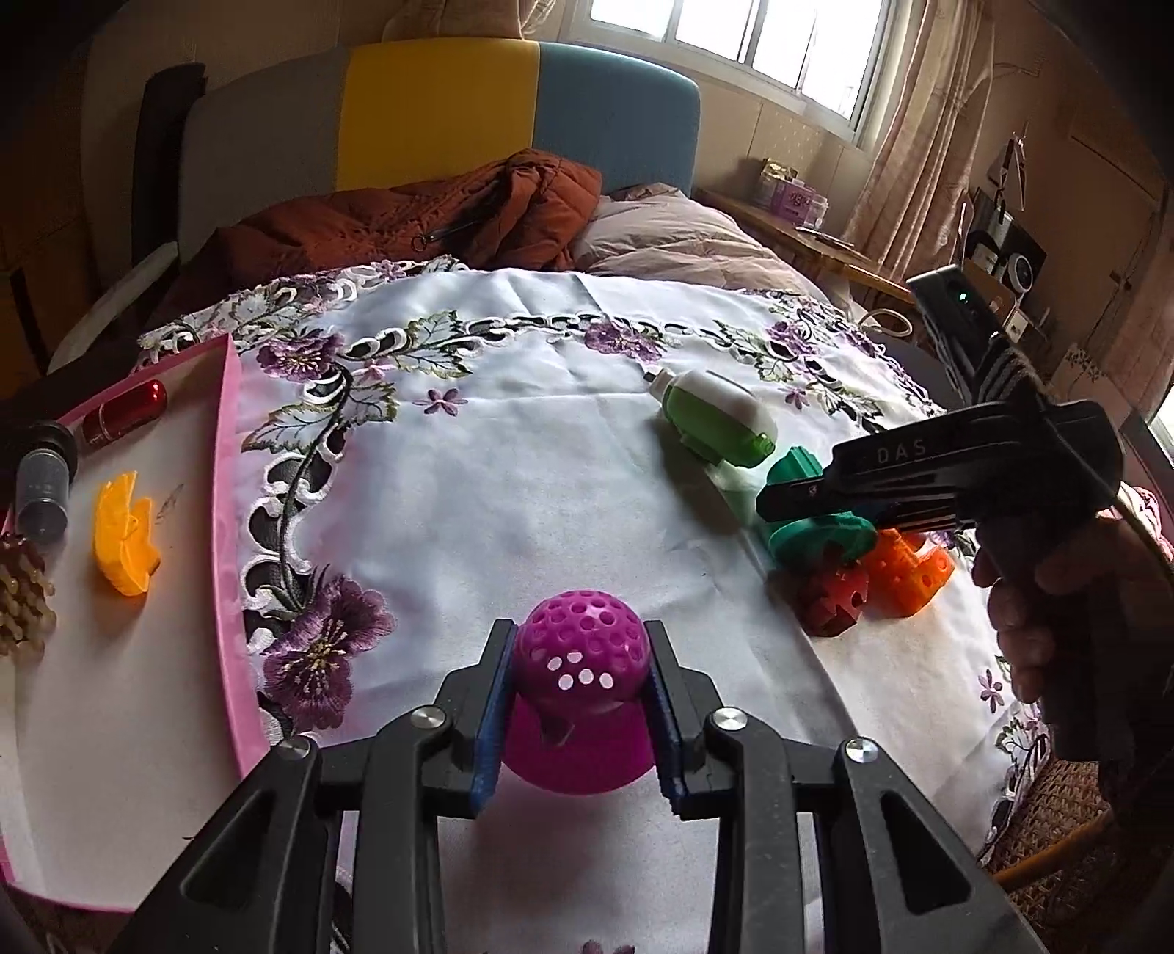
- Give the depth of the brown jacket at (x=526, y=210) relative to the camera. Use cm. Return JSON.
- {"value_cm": 52.3}
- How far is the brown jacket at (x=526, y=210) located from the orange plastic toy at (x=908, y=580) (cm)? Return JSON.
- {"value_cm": 61.5}
